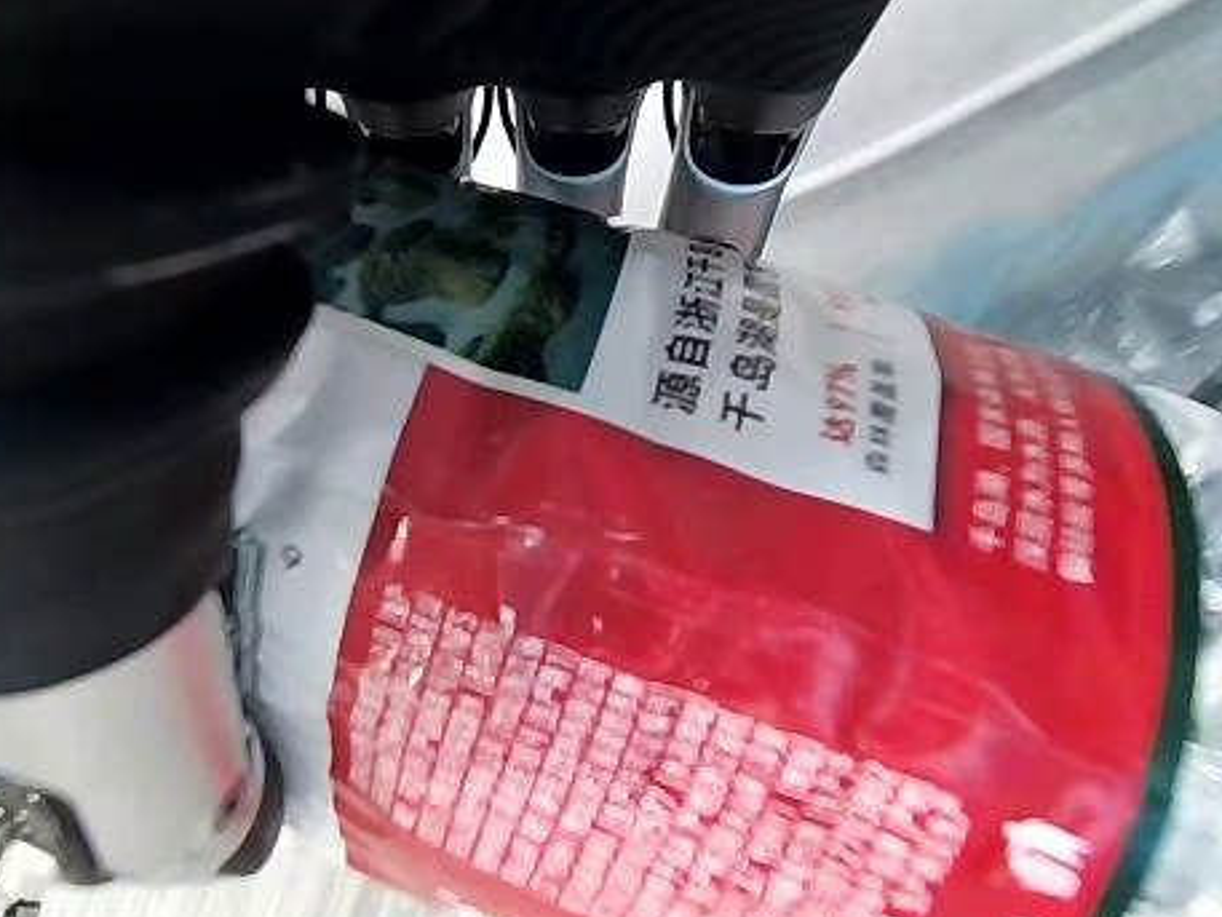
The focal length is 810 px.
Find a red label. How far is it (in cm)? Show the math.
Pixel: (680, 715)
Edges: (340, 650), (1169, 650)
Size in the image = 1169 − 340 = 829 px
Physical size ≈ 8.7 cm
Depth = focal length × physical size ÷ size in the image = 810 × 8.7 ÷ 829 = 8.5 cm
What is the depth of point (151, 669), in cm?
7.1
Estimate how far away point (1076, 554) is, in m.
0.088
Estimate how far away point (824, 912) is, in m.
0.086
